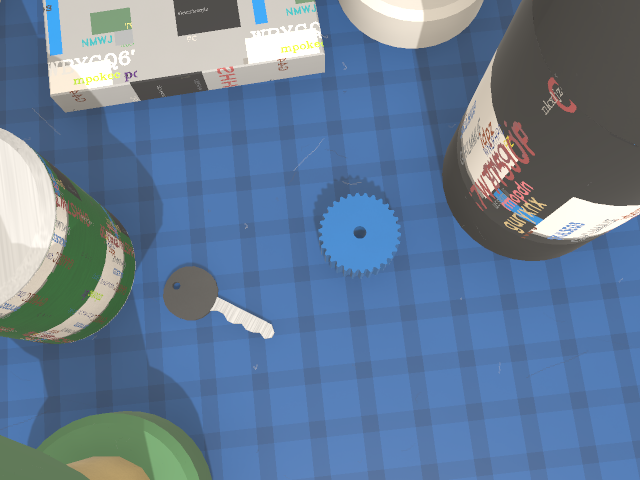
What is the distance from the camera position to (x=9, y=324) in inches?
9.89

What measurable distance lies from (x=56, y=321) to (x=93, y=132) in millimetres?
120

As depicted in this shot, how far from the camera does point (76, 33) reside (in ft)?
1.127

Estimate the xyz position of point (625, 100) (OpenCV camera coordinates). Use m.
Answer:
(0.079, -0.036, 0.172)

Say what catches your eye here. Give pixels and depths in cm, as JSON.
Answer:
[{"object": "key", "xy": [206, 300], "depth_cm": 33.1}]

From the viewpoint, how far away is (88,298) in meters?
0.285

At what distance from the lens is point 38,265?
0.231 meters

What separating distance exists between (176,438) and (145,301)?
0.244 feet

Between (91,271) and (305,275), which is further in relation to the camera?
(305,275)

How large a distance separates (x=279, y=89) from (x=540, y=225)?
159 mm

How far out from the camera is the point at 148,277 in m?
0.337

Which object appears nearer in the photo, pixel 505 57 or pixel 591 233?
pixel 505 57

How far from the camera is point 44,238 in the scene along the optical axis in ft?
0.759

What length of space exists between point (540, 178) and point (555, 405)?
13.7 cm

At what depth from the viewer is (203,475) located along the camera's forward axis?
29.7cm

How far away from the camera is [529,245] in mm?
307

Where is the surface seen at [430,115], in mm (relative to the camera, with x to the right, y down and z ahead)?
(59, -66, 355)

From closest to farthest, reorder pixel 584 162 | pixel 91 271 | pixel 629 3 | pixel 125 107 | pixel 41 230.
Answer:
pixel 629 3
pixel 584 162
pixel 41 230
pixel 91 271
pixel 125 107
